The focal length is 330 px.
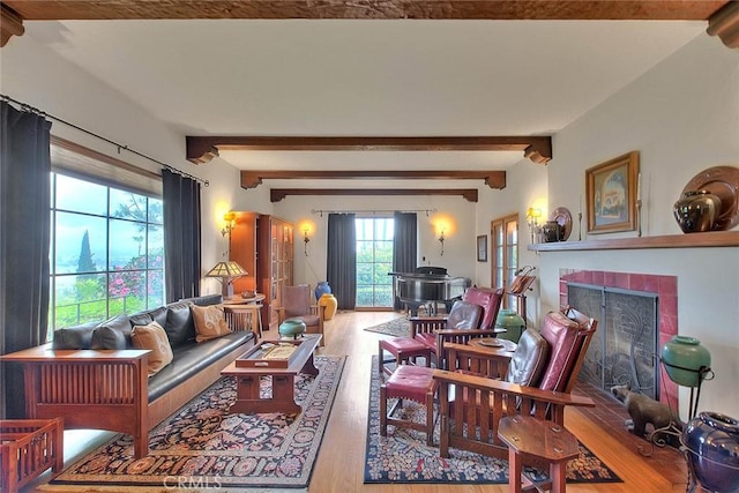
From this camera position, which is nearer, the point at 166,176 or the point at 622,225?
the point at 622,225

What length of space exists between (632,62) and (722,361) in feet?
7.29

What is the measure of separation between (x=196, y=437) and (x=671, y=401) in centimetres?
359

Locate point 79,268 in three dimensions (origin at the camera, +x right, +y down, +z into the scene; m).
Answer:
(-2.48, 0.19, 2.82)

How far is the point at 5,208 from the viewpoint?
211cm

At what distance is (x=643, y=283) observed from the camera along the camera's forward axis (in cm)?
274

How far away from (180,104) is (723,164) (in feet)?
14.5

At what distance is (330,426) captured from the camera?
2652 mm

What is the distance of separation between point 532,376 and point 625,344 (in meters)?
1.62

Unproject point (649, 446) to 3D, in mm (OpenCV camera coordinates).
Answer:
(2004, 1430, 2371)

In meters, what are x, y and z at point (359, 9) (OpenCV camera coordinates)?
(-0.05, -1.19, 1.67)

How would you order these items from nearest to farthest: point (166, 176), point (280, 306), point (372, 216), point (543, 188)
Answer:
point (166, 176)
point (543, 188)
point (280, 306)
point (372, 216)

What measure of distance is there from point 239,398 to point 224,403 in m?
0.31

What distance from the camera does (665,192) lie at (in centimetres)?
258

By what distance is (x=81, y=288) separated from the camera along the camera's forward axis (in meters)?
2.86

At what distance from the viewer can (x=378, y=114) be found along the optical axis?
3.59 m

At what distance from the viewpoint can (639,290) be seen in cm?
279

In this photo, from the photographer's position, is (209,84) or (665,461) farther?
(209,84)

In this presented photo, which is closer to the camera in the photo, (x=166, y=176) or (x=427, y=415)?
(x=427, y=415)

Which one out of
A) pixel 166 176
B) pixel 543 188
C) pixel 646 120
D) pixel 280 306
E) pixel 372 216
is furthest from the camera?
pixel 372 216

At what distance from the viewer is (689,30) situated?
7.28 ft

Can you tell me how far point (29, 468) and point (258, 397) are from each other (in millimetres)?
1394

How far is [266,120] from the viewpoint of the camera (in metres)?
3.75
